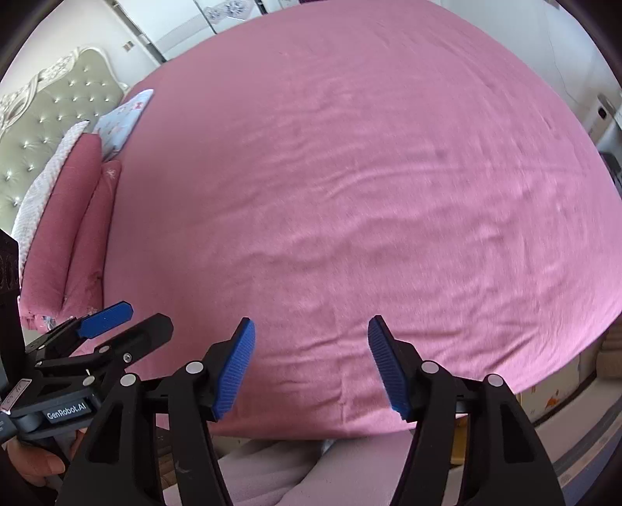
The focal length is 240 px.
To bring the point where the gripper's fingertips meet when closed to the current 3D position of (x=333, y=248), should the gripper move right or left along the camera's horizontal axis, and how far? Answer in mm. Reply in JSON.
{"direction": "right", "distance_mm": 34}

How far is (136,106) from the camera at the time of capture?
2.403 feet

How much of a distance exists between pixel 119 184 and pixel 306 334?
0.835m

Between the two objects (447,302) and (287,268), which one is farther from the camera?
(287,268)

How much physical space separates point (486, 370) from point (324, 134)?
493mm

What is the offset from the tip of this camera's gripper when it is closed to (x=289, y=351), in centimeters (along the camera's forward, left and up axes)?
(20.1, 3.1, -9.4)

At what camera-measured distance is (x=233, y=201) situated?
442 millimetres

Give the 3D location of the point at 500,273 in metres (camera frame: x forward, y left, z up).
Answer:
(0.275, -0.286, -0.018)

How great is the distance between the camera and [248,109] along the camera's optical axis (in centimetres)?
51.0

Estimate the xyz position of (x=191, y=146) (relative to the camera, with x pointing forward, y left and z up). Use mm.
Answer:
(535, 320, 309)

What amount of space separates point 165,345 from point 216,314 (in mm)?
153

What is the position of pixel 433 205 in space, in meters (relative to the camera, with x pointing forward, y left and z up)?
(0.332, -0.193, 0.087)

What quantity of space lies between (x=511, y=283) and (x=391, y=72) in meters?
0.541

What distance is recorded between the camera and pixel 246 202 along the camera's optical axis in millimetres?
431

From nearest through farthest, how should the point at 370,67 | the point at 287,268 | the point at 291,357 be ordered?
the point at 291,357 → the point at 287,268 → the point at 370,67

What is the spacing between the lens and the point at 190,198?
1.576 ft

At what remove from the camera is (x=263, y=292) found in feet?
1.212

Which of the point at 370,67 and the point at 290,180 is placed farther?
the point at 370,67

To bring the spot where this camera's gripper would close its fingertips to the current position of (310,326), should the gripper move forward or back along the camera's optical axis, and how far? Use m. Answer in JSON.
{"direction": "forward", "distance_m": 0.204}

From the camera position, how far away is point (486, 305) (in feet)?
0.886

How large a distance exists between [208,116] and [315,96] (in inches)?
12.80

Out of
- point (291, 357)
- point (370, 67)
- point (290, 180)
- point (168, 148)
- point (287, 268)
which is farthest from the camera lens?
point (168, 148)

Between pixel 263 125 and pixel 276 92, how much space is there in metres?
0.130

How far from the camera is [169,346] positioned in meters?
0.392

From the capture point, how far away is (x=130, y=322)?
0.442 m

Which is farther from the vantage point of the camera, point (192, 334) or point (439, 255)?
point (192, 334)

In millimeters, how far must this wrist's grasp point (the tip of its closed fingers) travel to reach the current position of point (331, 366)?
209
